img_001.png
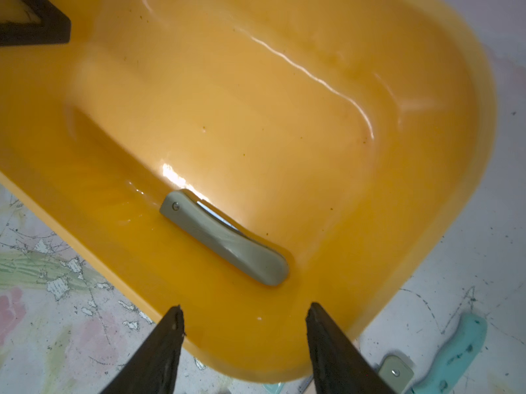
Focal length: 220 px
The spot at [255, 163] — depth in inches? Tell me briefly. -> Roughly 6.3 inches from the viewpoint.
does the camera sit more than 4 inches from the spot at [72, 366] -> yes
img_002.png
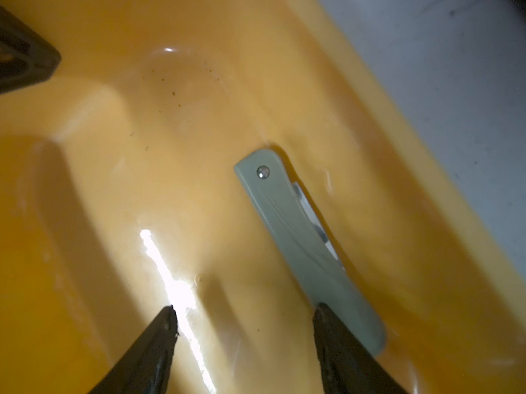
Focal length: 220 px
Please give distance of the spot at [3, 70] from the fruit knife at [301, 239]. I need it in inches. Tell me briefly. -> About 5.4 inches.
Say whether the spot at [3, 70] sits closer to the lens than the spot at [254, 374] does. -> yes
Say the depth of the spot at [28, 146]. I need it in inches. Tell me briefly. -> Somewhere near 4.4 inches.
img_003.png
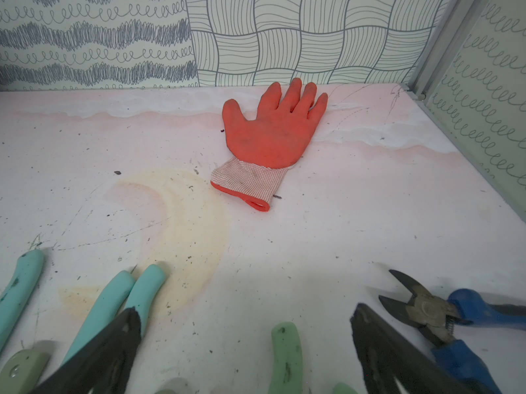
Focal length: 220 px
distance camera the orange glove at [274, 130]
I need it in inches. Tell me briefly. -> Close to 10.5 inches.
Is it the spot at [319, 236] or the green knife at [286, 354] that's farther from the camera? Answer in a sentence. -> That's the spot at [319, 236].
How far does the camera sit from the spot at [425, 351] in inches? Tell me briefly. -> Looks like 6.1 inches.
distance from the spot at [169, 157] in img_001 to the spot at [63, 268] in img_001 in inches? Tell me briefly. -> Estimated: 8.4 inches.
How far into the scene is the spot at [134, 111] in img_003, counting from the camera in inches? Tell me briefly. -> Roughly 12.3 inches from the viewpoint.
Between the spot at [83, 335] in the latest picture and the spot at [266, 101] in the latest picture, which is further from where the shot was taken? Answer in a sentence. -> It's the spot at [266, 101] in the latest picture.
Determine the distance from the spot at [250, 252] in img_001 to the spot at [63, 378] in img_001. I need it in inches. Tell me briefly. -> roughly 10.5 inches
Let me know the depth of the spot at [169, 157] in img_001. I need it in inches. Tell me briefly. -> Around 6.5 inches.
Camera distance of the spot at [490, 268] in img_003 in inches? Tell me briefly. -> Looks like 7.6 inches.
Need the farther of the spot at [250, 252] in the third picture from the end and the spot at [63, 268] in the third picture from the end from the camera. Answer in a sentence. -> The spot at [63, 268] in the third picture from the end lies farther out.
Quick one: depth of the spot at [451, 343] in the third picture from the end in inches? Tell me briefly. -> Estimated at 8.4 inches.
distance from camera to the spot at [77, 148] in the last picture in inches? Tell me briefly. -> Roughly 10.1 inches from the viewpoint.
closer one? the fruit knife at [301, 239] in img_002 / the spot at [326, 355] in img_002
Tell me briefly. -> The spot at [326, 355] in img_002, I think.
